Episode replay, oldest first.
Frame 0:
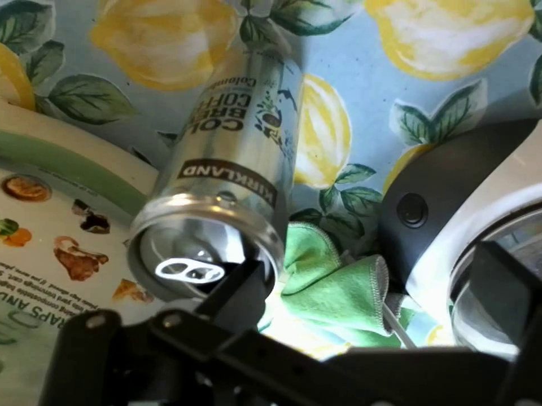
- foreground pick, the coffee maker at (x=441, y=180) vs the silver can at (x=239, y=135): The silver can.
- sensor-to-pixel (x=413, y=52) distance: 237 millimetres.
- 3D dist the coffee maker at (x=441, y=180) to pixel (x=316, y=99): 93 millimetres.
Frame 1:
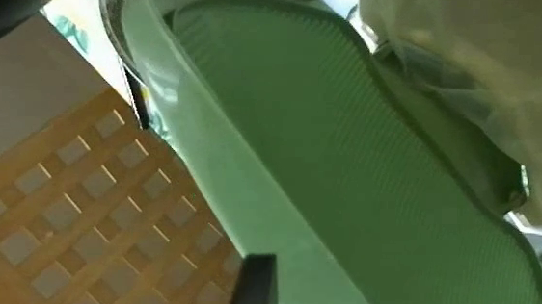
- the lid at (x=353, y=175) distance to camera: 277 millimetres.
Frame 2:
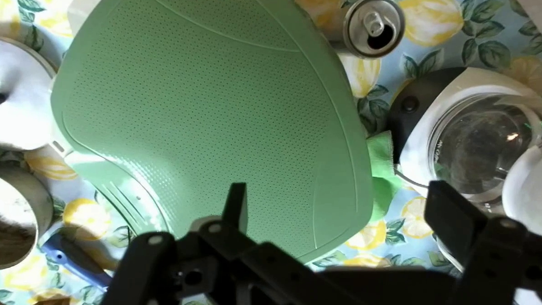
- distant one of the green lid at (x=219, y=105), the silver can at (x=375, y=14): The silver can.
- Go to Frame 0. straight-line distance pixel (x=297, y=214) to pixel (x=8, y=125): 191 millimetres.
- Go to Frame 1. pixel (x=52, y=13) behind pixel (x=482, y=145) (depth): 417 millimetres.
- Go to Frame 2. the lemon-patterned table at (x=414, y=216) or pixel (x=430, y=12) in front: Pixel (x=430, y=12).
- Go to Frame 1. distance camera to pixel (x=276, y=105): 258 millimetres.
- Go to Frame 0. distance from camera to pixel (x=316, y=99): 260 millimetres.
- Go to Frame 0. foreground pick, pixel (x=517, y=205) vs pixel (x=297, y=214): Pixel (x=517, y=205).
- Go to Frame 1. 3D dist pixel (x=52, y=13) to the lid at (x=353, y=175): 582 millimetres.
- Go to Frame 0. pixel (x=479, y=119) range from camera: 256 millimetres.
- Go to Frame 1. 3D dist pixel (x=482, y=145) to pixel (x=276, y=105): 146 millimetres.
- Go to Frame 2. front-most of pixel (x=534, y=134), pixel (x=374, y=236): Pixel (x=534, y=134).
